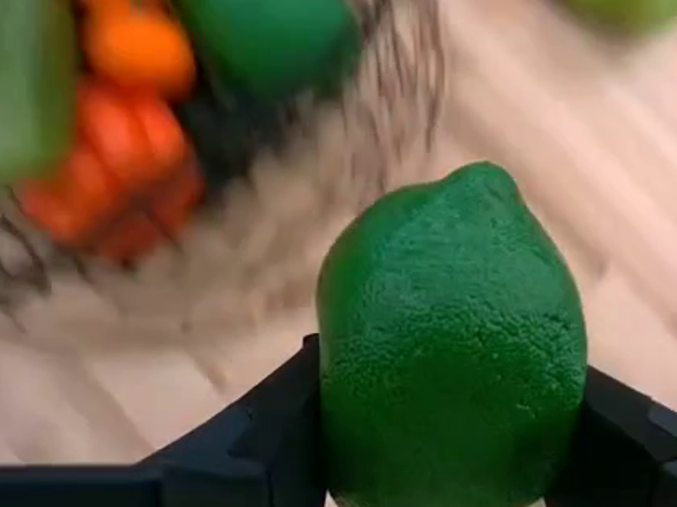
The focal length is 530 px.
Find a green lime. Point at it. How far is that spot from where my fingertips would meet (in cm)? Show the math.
Where the fingertips would meet: pixel (435, 353), depth ~ 10.9 cm
Green lime: pixel (452, 351), depth ~ 7.3 cm
Ahead = object depth - fingertip depth = 7.3 - 10.9 = -3.6 cm
Right of the fingertips ~ -0.1 cm
Down from the fingertips ~ -0.6 cm
Straight-line distance = sqrt(ahead**2 + right**2 + down**2) = sqrt((-3.6)**2 + (-0.1)**2 + (-0.6)**2) = 3.7 cm
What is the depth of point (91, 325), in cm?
27.1
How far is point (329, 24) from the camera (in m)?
0.239
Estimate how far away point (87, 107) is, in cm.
20.9
